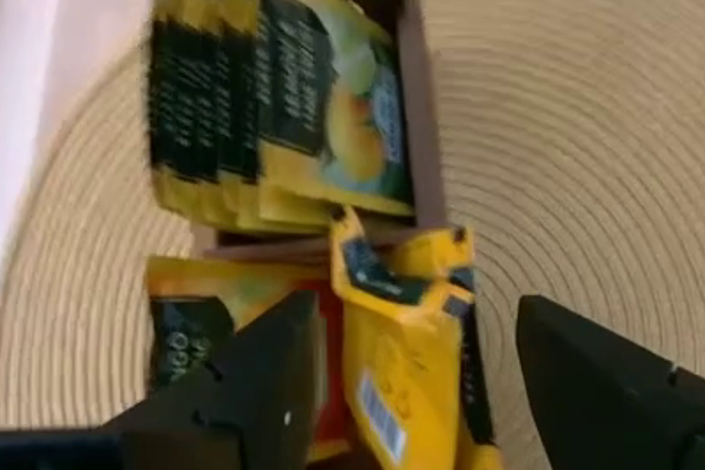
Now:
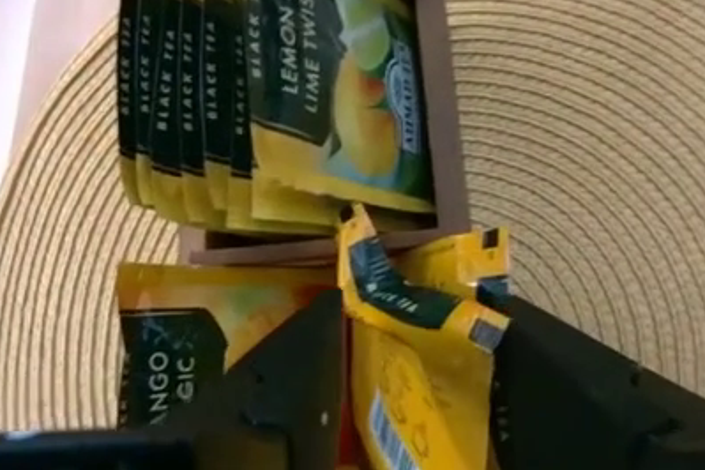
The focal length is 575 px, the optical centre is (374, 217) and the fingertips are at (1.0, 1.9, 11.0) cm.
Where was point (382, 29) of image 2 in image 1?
[369, 57]
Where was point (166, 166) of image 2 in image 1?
[187, 176]
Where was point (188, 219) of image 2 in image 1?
[204, 220]
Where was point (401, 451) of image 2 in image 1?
[387, 418]
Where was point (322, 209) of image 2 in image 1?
[318, 211]
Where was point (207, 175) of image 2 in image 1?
[221, 183]
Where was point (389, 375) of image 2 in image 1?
[377, 352]
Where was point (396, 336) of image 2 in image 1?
[384, 315]
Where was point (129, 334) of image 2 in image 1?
[157, 318]
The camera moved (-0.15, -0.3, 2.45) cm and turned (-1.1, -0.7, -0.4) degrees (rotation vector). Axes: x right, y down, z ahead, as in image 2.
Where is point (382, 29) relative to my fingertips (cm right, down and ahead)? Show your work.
Same point in image 1: (369, 57)
Lens distortion: small
Corrected for the turn = (369, 57) rotated by (1.1, 0.7, 0.4) degrees = (377, 45)
Disparity in y = 45 - 29 = 16 px
Pixels from centre = 45 - 217 = -172 px
Depth = (focal length × move down - pixels from centre × move ahead) / disparity = (575 × (-0.3) - (-172) × 2.45) / 16 = (-172.5 - (-421.4)) / 16 = 248.9 / 16 = 15.6 cm
Right of the camera = (x - centre x) × depth / focal length = (382 - 374) × 15.6 / 575 = 0.2 cm
Down from the camera = (y - centre y) × depth / focal length = (29 - 217) × 15.6 / 575 = -5.1 cm
Offset = (right, down, depth) - fingertips = (0.2, -5.1, 15.6) - (1.0, 1.9, 11.0) = (-0.8, -7.0, 4.6) cm
Between the fingers? no
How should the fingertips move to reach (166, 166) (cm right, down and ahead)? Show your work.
Same point in image 1: (187, 176)
Lens distortion: small
Corrected for the turn = (187, 176) rotated by (1.1, 0.7, 0.4) degrees = (195, 164)
Disparity in x = 195 - 166 = 29 px
Pixels from centre = 195 - 374 = -179 px
Depth = (focal length × move right - pixels from centre × move ahead) / disparity = (575 × (-0.15) - (-179) × 2.45) / 29 = (-86.25 - (-438.55)) / 29 = 352.3 / 29 = 12.1 cm
Right of the camera = (x - centre x) × depth / focal length = (166 - 374) × 12.1 / 575 = -4.4 cm
Down from the camera = (y - centre y) × depth / focal length = (166 - 217) × 12.1 / 575 = -1.1 cm
Offset = (right, down, depth) - fingertips = (-4.4, -1.1, 12.1) - (1.0, 1.9, 11.0) = (-5.4, -3.0, 1.1) cm
Between the fingers? no
